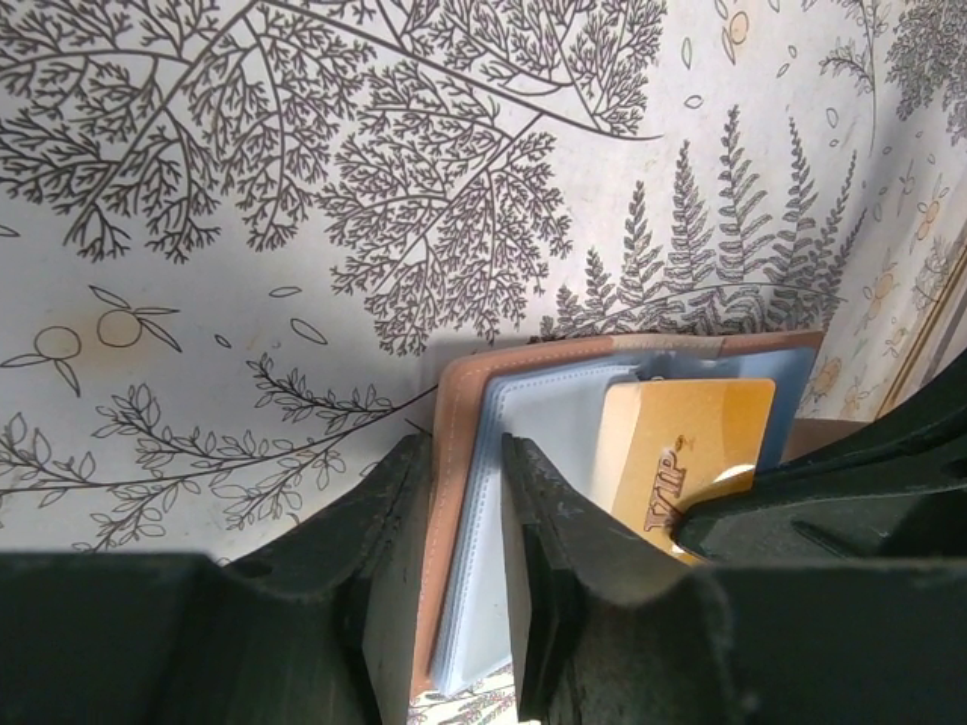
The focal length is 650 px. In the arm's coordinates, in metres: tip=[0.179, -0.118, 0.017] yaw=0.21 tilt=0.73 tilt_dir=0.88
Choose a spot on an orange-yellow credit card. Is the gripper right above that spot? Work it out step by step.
Orange-yellow credit card: at (703, 416)
Spot straight below the gripper: (459, 444)
Error right in the picture ≈ 0.076 m
Error up in the picture ≈ -0.011 m (measured in the arm's xy plane; from this camera angle, the point appears above the landing spot)
Picture right, in the arm's axes = (cos(yaw), sin(yaw)) = (cos(0.21), sin(0.21)) = (0.978, 0.208)
Picture up, in the arm's axes = (-sin(yaw), cos(yaw)) = (-0.208, 0.978)
Move = error right * picture right + error up * picture up = 0.076 * (0.978, 0.208) + (-0.011) * (-0.208, 0.978) = (0.077, 0.005) m
Target = tip + move = (0.179, -0.118) + (0.077, 0.005) = (0.256, -0.113) m
Length of the move = sqrt(0.077^2 + 0.005^2) = 0.077 m
Lined up (within 0.02 m)? 0.077 >= 0.02, so no
